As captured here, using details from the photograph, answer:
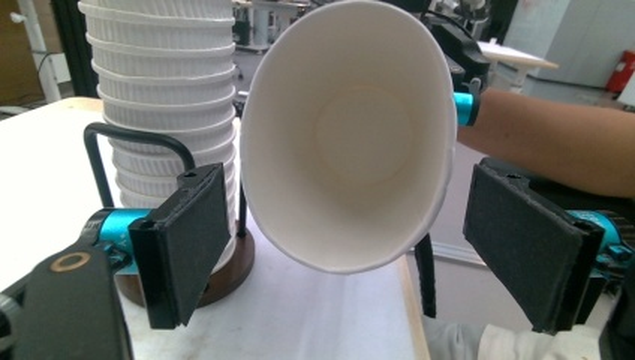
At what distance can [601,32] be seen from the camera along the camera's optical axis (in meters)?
3.599

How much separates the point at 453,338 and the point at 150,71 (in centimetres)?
34.7

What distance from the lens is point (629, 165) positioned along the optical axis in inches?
11.46

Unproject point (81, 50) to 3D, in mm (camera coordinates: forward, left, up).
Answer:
(1130, 828, 453)

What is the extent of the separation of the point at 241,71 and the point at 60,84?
182.3 cm

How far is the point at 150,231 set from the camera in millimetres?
68

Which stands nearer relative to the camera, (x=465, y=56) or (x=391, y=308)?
(x=465, y=56)

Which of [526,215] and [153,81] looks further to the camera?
[153,81]

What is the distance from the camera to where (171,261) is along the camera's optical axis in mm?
71

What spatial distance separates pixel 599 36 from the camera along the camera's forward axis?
11.854 ft

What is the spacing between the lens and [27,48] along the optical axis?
1.970 meters

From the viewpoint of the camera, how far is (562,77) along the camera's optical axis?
390.2cm

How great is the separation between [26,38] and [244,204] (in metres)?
2.541

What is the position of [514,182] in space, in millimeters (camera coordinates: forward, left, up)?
(87, -53, -1)

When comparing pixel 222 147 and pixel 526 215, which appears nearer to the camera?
pixel 526 215

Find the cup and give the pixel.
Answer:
(348, 135)

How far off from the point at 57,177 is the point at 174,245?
375 mm

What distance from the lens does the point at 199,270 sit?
0.282 ft
